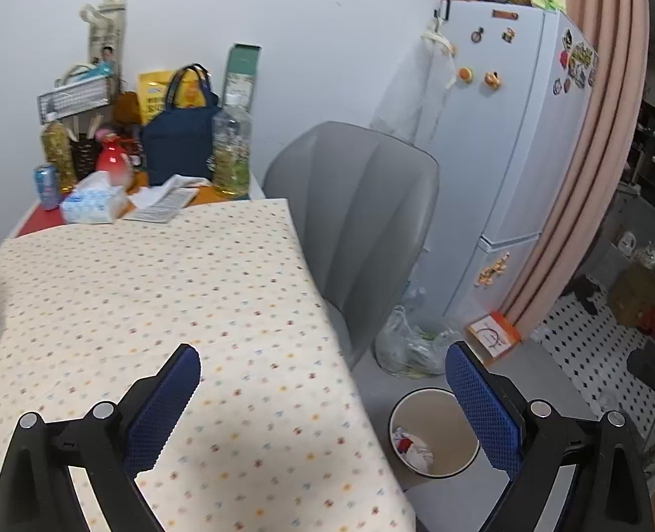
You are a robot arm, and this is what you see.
Input: Depth reading at point 378,288? Give it in cm.
Output: Roughly 68 cm.
Input: Work out how far point 441,197 is from the camera's viewpoint. Give it in cm.
Output: Estimated at 115 cm.
Input: Which one is closer to the lens, point 218,471 or point 507,246, in this image?
Output: I'd say point 218,471.
Input: point 238,74 or point 464,173 nearer to camera
Output: It looks like point 238,74 is nearer.
Input: Estimate how far point 464,173 lies from point 238,74 in the physical scene. Give it in cm.
Output: It comes to 84 cm.
Input: From point 378,288, how far is point 218,471? Give it in cm.
Output: Best guess: 51 cm.
Input: How much distance lies between point 507,246 and point 384,104, point to point? Give it in cm.
Output: About 74 cm, straight-line.
